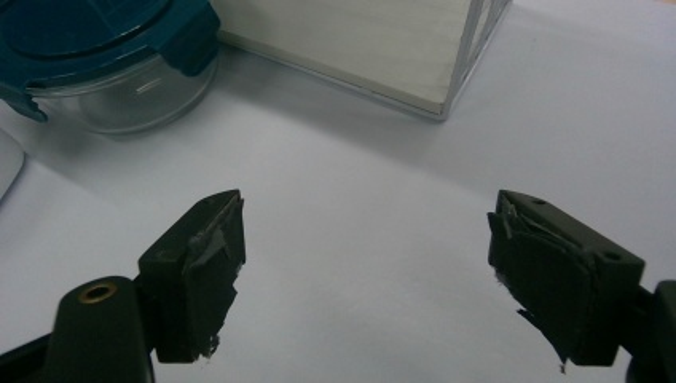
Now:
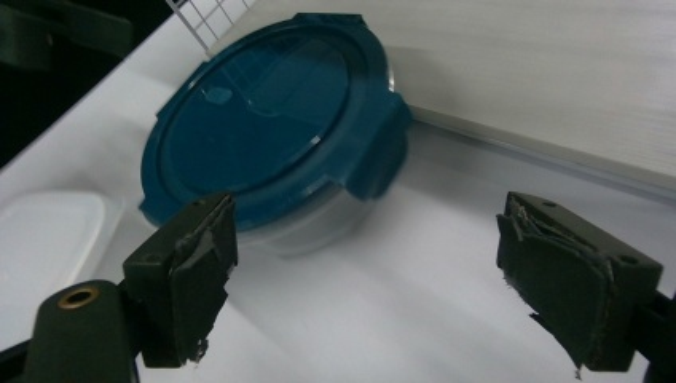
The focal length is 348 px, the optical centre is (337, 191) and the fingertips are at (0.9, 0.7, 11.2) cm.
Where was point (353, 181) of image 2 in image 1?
[168, 50]
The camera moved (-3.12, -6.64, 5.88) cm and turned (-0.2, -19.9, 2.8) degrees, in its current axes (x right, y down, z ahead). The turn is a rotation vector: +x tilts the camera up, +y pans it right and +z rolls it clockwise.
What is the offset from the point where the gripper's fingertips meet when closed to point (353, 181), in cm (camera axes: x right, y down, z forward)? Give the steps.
Same point in image 1: (168, 50)
Lens distortion: small
With the camera's turn undone = (168, 50) rotated by (0.2, 19.9, -2.8) degrees = (294, 67)
Disparity in y = 67 − 181 = -114 px
Pixels from centre = 67 − 191 = -124 px
Depth = (focal length × move down − pixels from centre × move ahead) ÷ disparity = (348 × (-6.64) − (-124) × 5.88) ÷ (-114) = (-2310.72 − (-729.12)) ÷ (-114) = -1581.6 ÷ (-114) = 13.9 cm
Right of the camera = (x − centre x) × depth ÷ focal length = (353 − 337) × 13.9 ÷ 348 = 0.6 cm
Down from the camera = (y − centre y) × depth ÷ focal length = (181 − 191) × 13.9 ÷ 348 = -0.4 cm
From the fingertips = (right, down, depth) − fingertips = (0.6, -0.4, 13.9) − (0.9, 0.7, 11.2) = (-0.3, -1.1, 2.7) cm
Would the fingertips close on that exact spot? no
